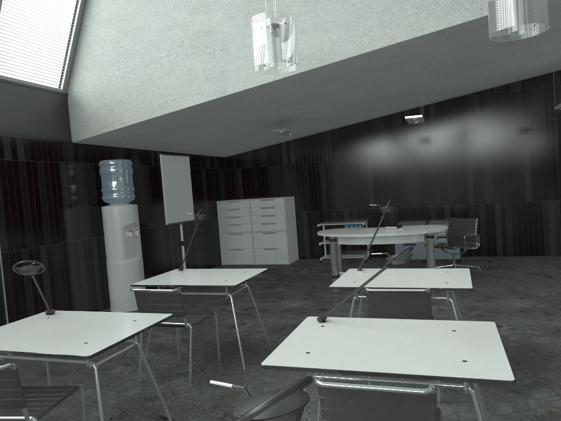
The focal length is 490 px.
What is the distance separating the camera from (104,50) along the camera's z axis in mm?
5310

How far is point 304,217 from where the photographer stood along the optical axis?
29.1 feet

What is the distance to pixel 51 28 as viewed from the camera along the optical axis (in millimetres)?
5097

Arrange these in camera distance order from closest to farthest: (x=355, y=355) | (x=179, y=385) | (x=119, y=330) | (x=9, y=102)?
(x=355, y=355), (x=119, y=330), (x=179, y=385), (x=9, y=102)

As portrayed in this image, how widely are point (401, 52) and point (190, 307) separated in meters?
3.61

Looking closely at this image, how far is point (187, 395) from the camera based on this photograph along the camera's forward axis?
3.25 m

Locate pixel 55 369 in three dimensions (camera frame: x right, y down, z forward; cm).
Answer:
(-181, 127, 390)

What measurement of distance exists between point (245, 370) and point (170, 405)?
2.23 feet

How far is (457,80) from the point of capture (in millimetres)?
6598

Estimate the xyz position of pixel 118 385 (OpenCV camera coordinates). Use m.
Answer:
(-1.17, 1.26, 3.49)

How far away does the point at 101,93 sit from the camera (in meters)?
5.34

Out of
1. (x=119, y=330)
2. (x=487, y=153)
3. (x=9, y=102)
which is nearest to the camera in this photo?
(x=119, y=330)

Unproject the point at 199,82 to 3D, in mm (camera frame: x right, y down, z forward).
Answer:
(-825, -1306, 4960)

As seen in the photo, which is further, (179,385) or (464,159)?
(464,159)

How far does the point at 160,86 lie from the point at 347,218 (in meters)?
4.53

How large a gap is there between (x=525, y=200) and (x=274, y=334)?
5.25 m

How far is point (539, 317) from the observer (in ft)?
14.6

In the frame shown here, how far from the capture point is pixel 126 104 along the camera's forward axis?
524 cm

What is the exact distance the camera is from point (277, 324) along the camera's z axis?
4.76 m

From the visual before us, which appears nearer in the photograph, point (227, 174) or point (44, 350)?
point (44, 350)

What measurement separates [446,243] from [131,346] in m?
5.58

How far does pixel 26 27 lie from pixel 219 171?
15.2 ft

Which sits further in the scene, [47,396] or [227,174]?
[227,174]
